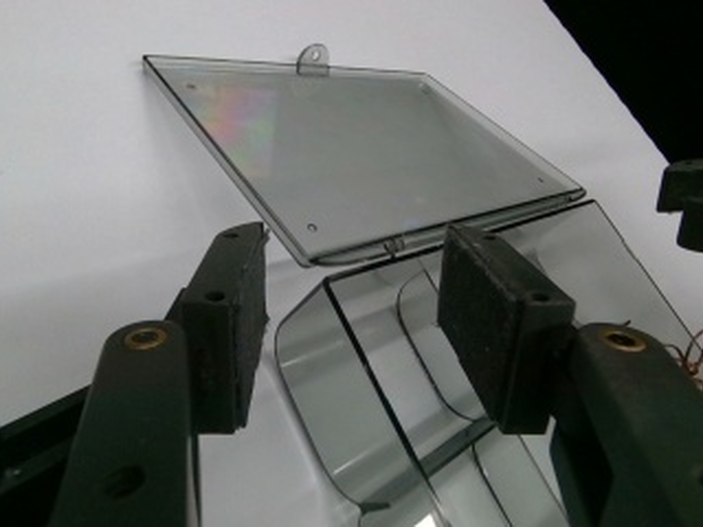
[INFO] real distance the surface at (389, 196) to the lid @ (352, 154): 32 mm
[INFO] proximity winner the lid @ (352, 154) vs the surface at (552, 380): The surface at (552, 380)
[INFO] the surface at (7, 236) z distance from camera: 133 mm
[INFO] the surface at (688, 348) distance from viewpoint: 231 mm
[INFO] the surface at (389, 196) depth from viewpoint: 180 mm
